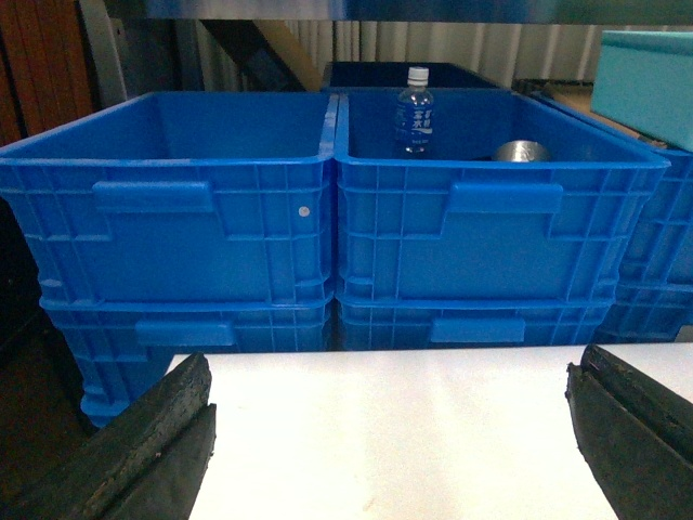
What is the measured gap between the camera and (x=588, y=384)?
0.09 m

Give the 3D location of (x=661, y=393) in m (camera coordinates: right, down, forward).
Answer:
(0.058, 0.024, 0.083)

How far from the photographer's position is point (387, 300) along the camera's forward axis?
0.47 metres

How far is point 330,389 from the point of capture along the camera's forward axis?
43.9cm

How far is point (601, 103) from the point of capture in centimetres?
58.9

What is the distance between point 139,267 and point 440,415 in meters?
0.33

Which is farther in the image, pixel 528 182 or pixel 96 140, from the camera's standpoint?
pixel 96 140

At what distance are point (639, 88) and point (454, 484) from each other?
48.4 centimetres

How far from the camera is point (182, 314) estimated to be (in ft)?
1.54

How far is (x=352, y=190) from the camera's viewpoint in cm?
40.6

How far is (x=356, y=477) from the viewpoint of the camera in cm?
35.5

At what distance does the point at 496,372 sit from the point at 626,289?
0.668ft

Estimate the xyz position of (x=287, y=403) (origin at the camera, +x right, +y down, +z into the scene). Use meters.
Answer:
(-0.067, 0.129, 0.422)

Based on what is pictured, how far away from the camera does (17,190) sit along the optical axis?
397mm

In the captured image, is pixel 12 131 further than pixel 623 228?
Yes
